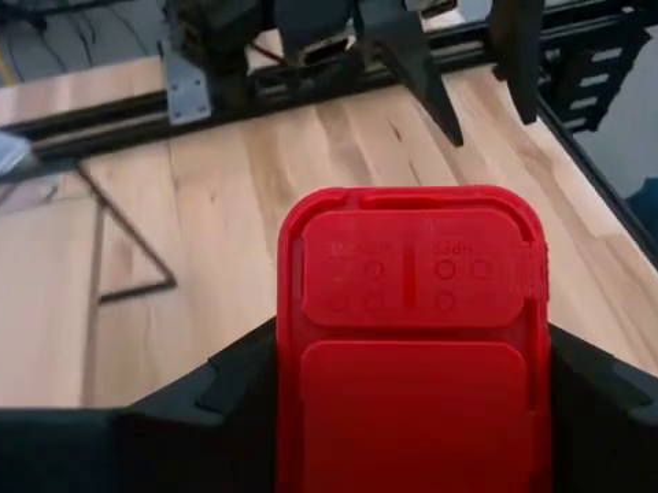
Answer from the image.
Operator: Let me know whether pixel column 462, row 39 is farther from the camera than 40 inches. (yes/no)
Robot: No
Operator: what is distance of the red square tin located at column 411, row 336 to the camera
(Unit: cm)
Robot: About 7.6 centimeters from the camera.
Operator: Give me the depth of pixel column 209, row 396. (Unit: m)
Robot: About 0.064 meters from the camera.
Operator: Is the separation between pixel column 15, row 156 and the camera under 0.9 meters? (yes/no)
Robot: Yes
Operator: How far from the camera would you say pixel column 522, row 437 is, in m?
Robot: Close to 0.071 meters.
